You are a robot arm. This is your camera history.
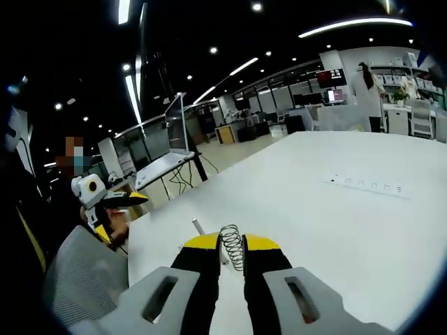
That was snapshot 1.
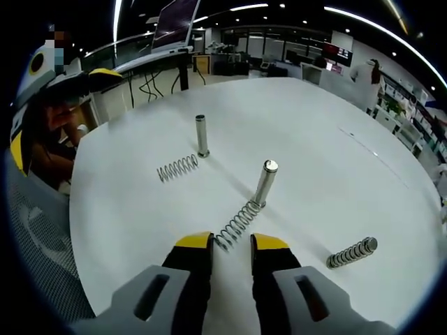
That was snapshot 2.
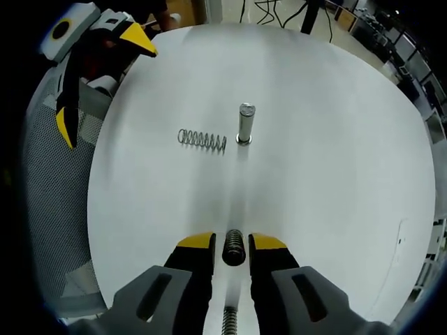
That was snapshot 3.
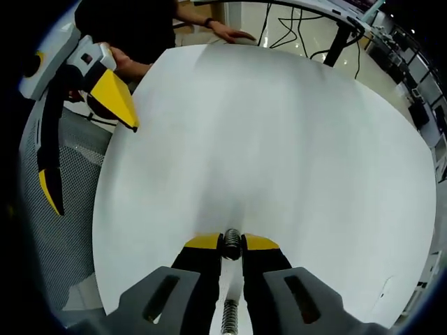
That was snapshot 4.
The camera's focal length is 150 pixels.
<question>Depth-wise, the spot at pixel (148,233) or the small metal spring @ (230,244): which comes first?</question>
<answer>the small metal spring @ (230,244)</answer>
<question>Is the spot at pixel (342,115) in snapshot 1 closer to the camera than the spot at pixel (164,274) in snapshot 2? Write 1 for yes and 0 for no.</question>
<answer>0</answer>
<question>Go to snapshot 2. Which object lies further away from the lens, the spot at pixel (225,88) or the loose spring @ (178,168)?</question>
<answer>the spot at pixel (225,88)</answer>
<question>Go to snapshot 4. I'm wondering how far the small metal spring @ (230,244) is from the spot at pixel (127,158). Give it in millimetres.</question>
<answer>~173 mm</answer>
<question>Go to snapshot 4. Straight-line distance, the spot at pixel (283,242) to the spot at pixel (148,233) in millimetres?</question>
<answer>~155 mm</answer>
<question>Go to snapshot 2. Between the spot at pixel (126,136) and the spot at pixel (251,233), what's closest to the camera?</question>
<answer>the spot at pixel (251,233)</answer>
